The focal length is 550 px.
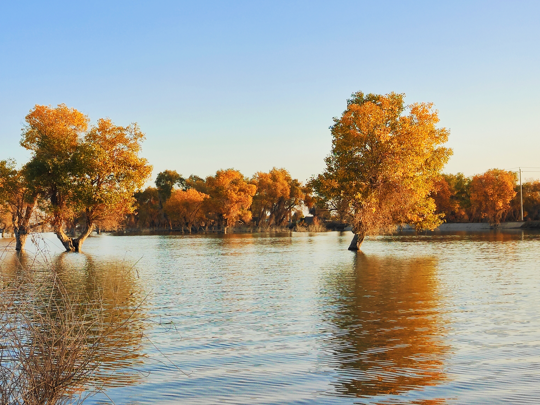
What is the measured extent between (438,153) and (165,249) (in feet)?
86.5

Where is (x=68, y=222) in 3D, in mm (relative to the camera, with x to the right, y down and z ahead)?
(-19919, 1956, 54226)

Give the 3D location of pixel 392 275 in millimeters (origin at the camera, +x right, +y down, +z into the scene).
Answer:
(5620, 3345, 24940)

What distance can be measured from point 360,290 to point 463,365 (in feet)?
34.4

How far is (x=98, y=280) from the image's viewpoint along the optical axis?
2384 centimetres

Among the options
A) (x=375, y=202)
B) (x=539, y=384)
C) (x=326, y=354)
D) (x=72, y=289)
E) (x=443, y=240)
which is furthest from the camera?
(x=443, y=240)

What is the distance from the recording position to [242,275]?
27.0 m

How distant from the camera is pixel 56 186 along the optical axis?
46022mm

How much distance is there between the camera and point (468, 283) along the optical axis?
21702mm

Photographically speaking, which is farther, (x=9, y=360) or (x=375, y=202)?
(x=375, y=202)

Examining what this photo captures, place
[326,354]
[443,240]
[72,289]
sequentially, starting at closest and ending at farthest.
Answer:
[326,354] → [72,289] → [443,240]

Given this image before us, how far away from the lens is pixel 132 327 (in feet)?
45.3

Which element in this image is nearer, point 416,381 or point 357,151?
point 416,381

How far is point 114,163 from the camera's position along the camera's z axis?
1786 inches

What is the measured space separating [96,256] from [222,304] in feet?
88.0

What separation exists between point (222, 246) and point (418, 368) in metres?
46.6

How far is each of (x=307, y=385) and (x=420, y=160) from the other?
31.5 metres

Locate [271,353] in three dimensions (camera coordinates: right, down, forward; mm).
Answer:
(31, 3076, 11133)

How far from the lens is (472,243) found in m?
54.5

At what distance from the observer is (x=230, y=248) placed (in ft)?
172

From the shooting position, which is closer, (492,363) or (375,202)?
(492,363)

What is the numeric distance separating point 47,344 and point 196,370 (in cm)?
402

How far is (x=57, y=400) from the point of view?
6.63m
